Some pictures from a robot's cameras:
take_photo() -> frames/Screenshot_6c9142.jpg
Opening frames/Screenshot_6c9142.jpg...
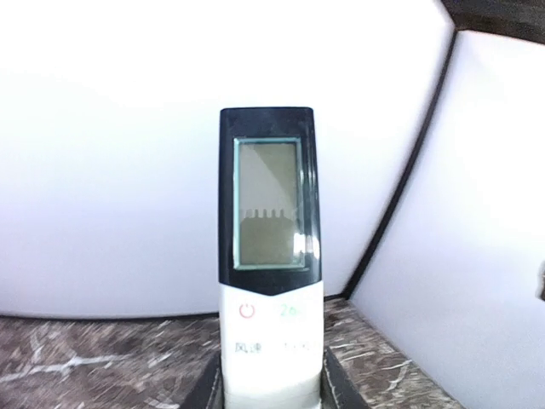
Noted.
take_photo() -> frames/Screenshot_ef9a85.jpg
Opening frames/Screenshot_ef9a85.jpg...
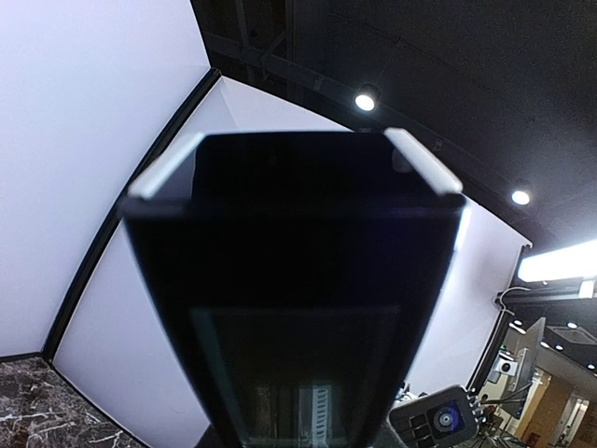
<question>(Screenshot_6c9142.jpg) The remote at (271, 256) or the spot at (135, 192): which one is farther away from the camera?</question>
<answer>The spot at (135, 192) is deeper.</answer>
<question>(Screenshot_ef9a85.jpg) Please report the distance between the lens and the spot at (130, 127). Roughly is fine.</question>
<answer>Maybe 67cm.</answer>
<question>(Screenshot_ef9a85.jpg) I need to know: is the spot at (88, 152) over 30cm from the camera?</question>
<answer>Yes</answer>
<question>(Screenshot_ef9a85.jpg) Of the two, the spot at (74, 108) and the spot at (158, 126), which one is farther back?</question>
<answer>The spot at (158, 126), it's more distant.</answer>
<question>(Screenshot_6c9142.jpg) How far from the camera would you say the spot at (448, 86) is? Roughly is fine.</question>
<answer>Estimated at 71cm.</answer>
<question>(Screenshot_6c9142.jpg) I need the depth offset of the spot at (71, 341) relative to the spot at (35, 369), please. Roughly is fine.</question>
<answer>It's 9cm deeper.</answer>
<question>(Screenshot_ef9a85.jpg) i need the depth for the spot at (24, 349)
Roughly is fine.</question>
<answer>Somewhere near 58cm.</answer>
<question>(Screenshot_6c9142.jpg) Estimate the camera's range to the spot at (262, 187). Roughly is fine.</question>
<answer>I'd estimate 8cm.</answer>
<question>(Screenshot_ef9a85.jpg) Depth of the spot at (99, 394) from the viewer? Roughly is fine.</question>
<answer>Approximately 67cm.</answer>
